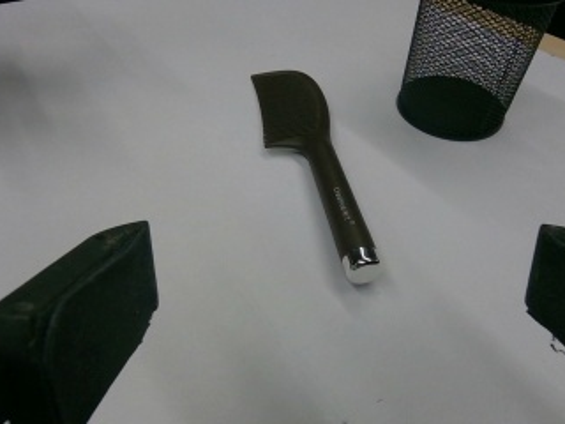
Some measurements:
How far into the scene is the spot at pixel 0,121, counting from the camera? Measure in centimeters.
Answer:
~29.5 cm.
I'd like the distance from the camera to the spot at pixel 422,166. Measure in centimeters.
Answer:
~25.4 cm.
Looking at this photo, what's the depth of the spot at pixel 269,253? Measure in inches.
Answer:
~8.3 in.
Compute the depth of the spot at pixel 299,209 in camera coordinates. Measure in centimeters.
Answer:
~23.1 cm.
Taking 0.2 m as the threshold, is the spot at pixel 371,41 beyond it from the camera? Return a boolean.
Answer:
True
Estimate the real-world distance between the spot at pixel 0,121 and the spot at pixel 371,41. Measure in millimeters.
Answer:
~325 mm.
